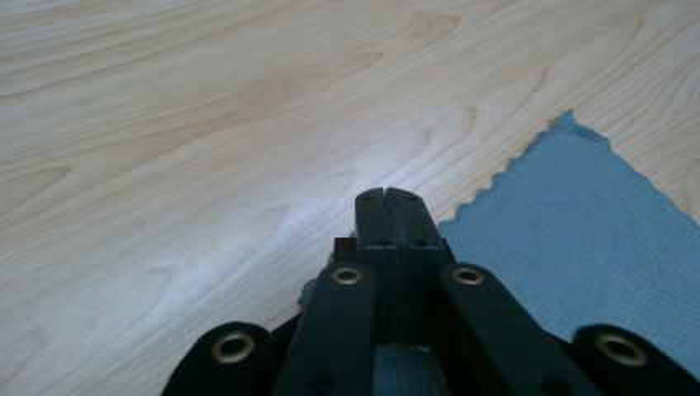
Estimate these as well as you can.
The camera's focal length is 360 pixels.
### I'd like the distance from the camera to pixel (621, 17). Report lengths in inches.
The depth is 10.1 in.

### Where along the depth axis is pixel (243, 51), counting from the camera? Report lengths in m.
0.191 m or so.

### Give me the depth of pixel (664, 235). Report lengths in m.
Somewhere near 0.171 m.

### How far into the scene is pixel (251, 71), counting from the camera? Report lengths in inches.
7.3 in.

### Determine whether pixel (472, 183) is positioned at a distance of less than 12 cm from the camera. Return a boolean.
false

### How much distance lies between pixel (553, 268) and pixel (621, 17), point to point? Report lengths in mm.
approx 217 mm

